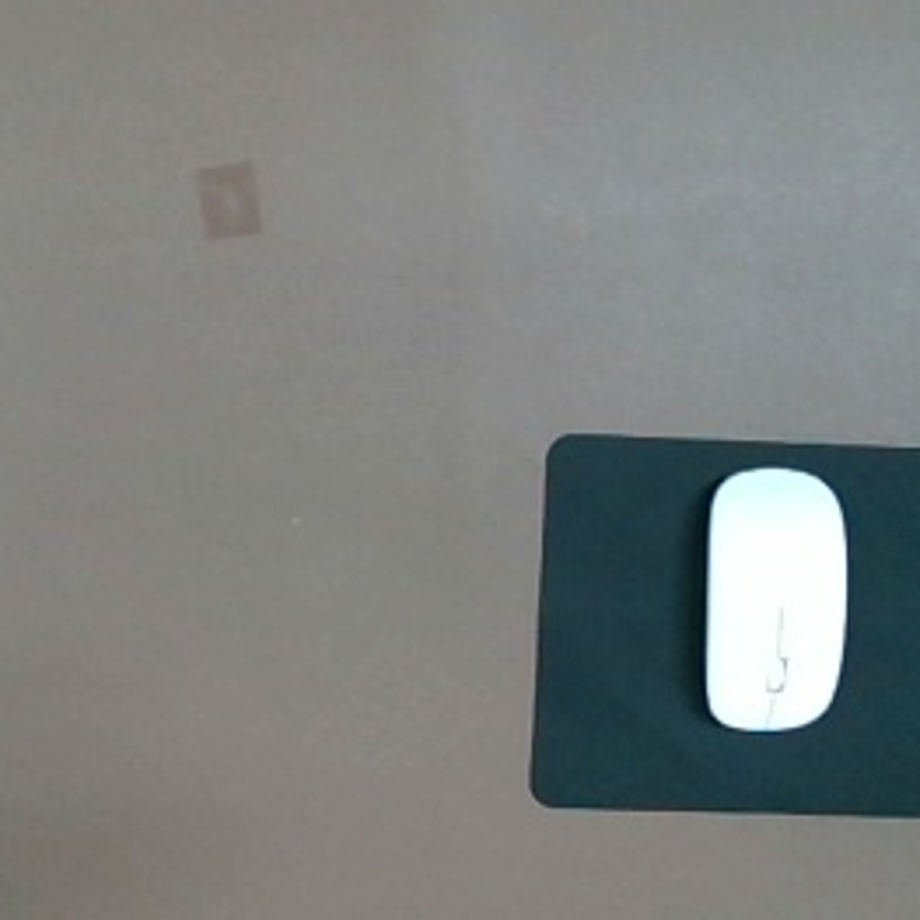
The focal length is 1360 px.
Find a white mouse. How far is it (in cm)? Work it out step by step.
Pixel: (778, 519)
Edges: (776, 470), (776, 729)
Size in the image = 729 - 470 = 259 px
Physical size: about 11.2 cm
Depth = focal length * physical size / size in the image = 1360 * 11.2 / 259 = 58.8 cm
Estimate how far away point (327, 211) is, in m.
0.571
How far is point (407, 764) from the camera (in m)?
0.591
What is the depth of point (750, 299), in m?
0.578
